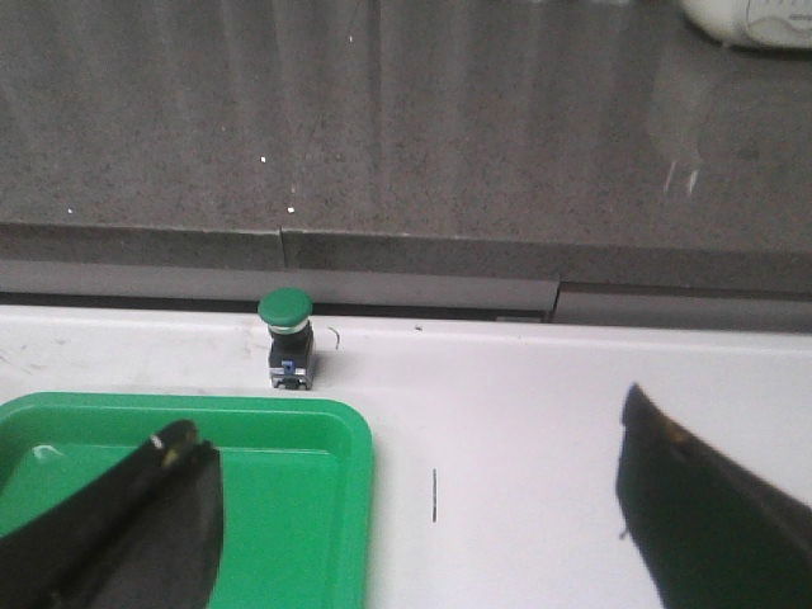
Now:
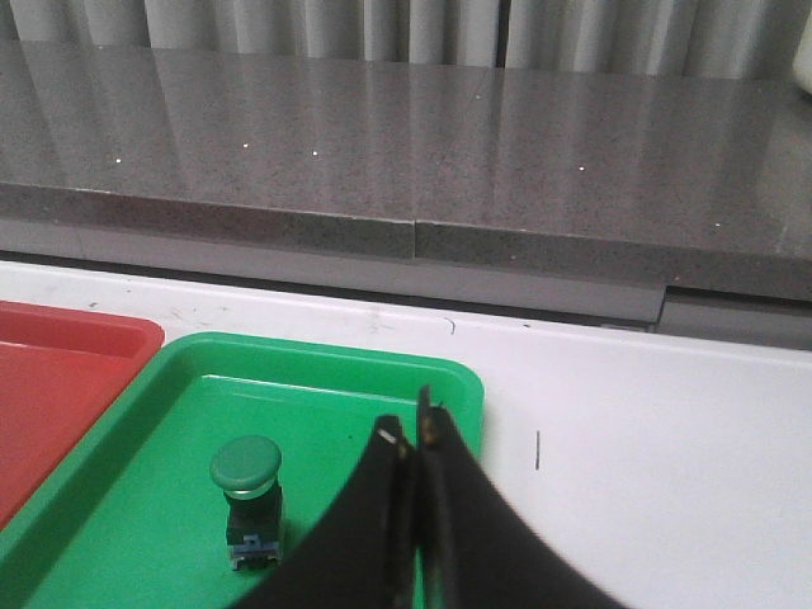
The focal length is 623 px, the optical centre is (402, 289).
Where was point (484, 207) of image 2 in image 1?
[360, 203]
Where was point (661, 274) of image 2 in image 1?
[555, 271]
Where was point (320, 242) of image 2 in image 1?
[170, 258]
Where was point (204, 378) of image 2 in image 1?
[38, 451]
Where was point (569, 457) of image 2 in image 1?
[467, 500]
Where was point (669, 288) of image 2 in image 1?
[563, 283]
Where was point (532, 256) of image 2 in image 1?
[417, 260]
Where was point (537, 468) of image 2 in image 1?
[434, 521]
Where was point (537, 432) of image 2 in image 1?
[433, 471]
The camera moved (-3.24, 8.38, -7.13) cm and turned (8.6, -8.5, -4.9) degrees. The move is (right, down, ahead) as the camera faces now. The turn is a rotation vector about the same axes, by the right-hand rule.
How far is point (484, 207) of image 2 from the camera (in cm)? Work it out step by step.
In image 1: (360, 203)
Lens distortion: small
Corrected for the turn = (360, 203) rotated by (-8.6, 8.5, 4.9) degrees = (456, 298)
Shift in y = 298 - 207 = 91 px
Pixels from centre = 298 - 289 = 9 px
Depth = (focal length * move down - pixels from centre * move ahead) / shift = (623 * 8.38 - 9 * (-7.13)) / 91 = (5220.74 - (-64.17)) / 91 = 5284.91 / 91 = 58.1 cm
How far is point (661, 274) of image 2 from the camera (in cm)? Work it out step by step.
In image 1: (555, 271)
Lens distortion: small
Corrected for the turn = (555, 271) rotated by (-8.6, 8.5, 4.9) degrees = (656, 385)
Shift in y = 385 - 274 = 111 px
Pixels from centre = 385 - 289 = 96 px
Depth = (focal length * move down - pixels from centre * move ahead) / shift = (623 * 8.38 - 96 * (-7.13)) / 111 = (5220.74 - (-684.48)) / 111 = 5905.22 / 111 = 53.2 cm
